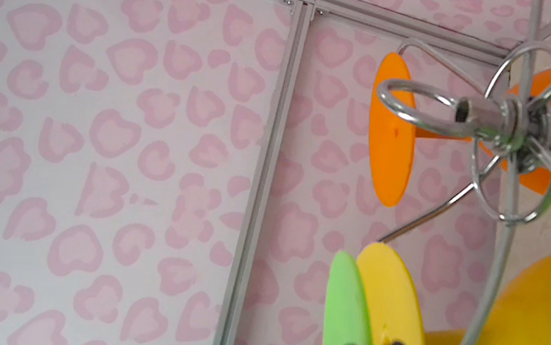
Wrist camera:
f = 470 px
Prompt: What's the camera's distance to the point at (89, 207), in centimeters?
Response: 79.2cm

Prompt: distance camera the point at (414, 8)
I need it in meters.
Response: 0.790m

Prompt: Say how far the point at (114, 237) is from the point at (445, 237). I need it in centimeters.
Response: 53.6cm

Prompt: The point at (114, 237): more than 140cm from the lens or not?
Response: no

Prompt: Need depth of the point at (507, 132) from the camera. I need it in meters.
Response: 0.139m

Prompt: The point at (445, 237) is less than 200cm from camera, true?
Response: yes

